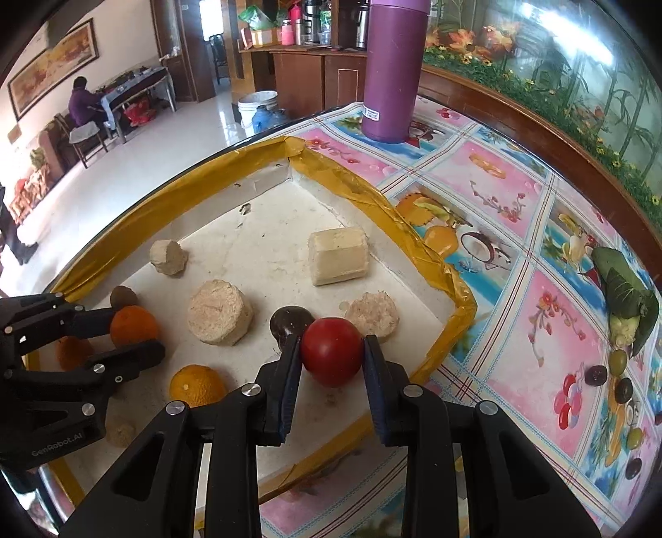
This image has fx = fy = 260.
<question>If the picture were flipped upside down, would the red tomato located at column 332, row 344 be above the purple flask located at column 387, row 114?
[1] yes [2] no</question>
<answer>1</answer>
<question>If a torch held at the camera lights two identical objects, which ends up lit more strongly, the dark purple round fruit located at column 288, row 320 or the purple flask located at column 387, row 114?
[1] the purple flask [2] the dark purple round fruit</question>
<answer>2</answer>
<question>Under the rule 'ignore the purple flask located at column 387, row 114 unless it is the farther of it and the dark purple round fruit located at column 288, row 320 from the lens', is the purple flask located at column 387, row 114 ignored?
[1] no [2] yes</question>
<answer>1</answer>
